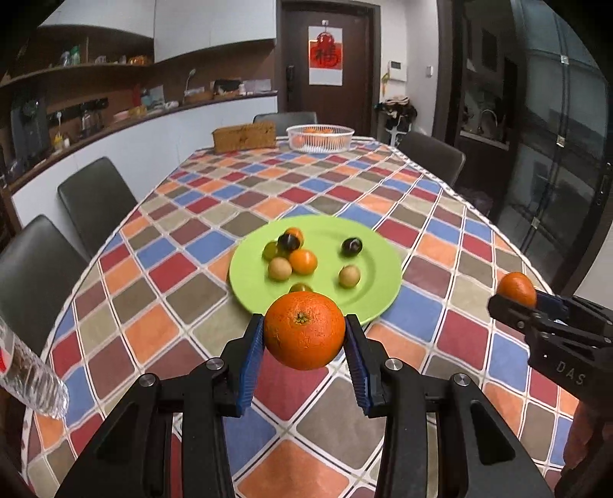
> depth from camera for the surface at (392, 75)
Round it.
around 164 cm
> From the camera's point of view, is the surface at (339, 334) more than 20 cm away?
no
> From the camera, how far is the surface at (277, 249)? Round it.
around 31 cm
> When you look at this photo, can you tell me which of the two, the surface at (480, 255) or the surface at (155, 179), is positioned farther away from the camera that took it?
the surface at (155, 179)
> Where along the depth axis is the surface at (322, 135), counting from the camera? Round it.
around 72 cm
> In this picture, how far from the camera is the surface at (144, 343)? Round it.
around 22 cm
